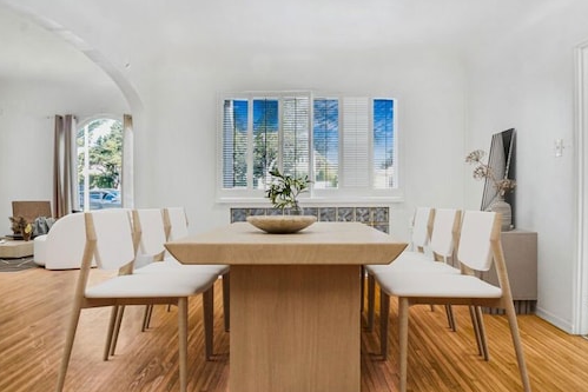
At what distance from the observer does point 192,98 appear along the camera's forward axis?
4.99 meters

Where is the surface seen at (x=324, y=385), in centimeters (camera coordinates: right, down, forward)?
(14, 85, 191)

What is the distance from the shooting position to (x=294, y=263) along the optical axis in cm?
168

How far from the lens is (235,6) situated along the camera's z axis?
142 inches

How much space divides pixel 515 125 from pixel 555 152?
0.68 meters

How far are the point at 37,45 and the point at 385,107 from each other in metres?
4.65

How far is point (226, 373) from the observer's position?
7.24 feet

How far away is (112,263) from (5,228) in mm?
7876

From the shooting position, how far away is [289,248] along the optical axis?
1.68 meters

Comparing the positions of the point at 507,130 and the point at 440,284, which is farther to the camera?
the point at 507,130

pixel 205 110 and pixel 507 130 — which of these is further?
pixel 205 110

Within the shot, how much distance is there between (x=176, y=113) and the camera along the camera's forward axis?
4991mm

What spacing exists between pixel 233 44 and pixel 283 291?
3.32 meters

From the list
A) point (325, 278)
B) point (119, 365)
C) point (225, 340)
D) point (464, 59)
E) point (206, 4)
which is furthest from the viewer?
point (464, 59)

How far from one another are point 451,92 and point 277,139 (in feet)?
6.82

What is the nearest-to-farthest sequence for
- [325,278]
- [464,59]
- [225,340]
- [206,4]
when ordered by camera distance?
[325,278] → [225,340] → [206,4] → [464,59]

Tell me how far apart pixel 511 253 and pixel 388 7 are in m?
2.24

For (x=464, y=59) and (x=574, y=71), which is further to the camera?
(x=464, y=59)

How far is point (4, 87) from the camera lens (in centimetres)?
846

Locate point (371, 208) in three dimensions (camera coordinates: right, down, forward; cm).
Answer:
(90, 15, 491)

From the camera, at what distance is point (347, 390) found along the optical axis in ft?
6.26

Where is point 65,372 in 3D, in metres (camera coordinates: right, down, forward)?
(-1.04, 0.81, 1.99)

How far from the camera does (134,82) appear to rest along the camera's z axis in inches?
174
